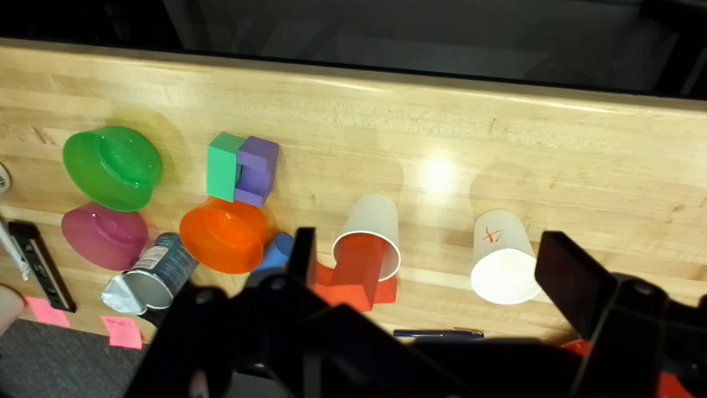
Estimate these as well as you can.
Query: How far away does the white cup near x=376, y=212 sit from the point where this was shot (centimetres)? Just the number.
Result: 48.0
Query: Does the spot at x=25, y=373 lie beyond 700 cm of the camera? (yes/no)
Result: No.
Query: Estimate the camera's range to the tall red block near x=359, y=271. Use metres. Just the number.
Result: 0.405
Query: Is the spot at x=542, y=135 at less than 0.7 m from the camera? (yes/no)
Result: Yes.
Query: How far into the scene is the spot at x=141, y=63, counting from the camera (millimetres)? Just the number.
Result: 472
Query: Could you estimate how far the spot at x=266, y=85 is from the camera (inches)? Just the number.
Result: 18.1
